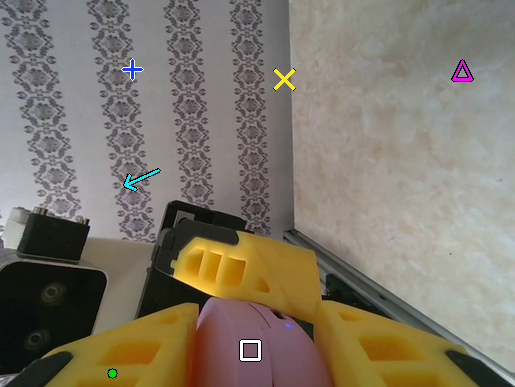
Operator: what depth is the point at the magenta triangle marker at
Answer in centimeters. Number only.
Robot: 30.0
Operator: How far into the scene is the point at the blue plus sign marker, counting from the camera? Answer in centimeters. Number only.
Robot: 61.8
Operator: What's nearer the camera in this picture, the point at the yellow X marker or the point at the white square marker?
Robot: point at the white square marker
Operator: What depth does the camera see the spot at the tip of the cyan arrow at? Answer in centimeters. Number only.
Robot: 65.6
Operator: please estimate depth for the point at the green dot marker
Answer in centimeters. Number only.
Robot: 5.8
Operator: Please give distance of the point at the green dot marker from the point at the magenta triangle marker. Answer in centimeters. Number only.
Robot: 36.3
